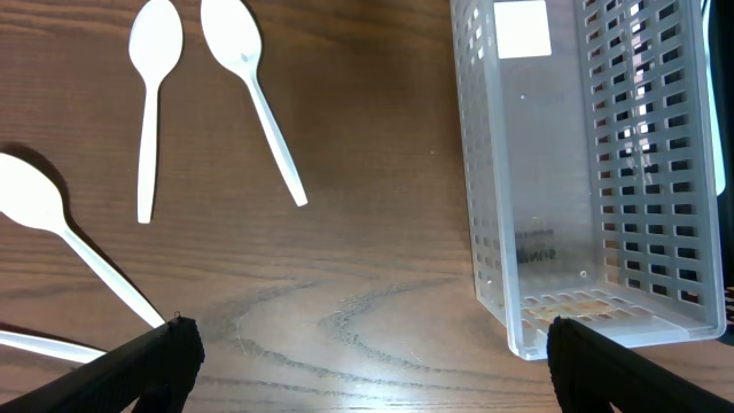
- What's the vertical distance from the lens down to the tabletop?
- Around 289 millimetres.
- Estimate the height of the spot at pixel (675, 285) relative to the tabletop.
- Around 76 millimetres.
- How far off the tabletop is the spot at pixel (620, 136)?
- Around 35 millimetres.
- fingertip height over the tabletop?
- Around 194 millimetres.
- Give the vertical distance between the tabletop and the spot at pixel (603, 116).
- Around 18 millimetres.
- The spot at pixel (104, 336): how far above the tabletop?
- Around 0 millimetres.
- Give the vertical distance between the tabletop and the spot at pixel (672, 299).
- Around 73 millimetres.
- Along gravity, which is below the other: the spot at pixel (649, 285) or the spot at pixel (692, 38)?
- The spot at pixel (649, 285).
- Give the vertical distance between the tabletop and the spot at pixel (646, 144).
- Around 58 millimetres.
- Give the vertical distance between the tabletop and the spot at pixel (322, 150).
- Around 0 millimetres.
